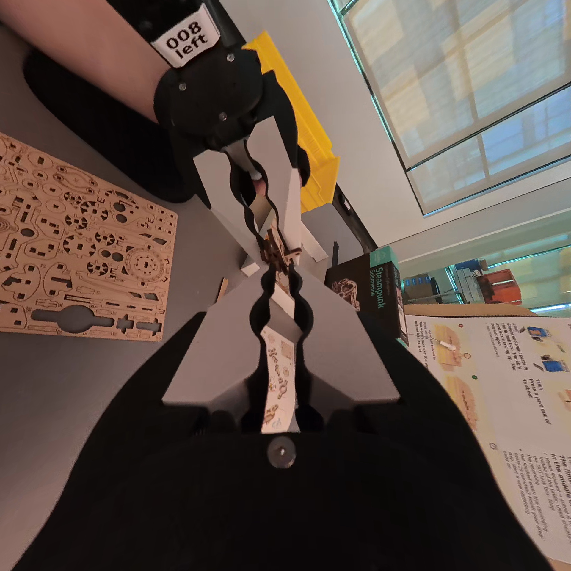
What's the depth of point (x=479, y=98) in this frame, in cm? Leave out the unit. 220.3
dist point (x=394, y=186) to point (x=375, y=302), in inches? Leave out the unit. 119.2
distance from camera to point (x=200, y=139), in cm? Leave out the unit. 17.4
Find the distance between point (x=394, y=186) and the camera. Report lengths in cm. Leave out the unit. 291.0
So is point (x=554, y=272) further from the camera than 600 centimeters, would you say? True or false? false
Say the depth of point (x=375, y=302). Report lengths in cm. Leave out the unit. 40.2
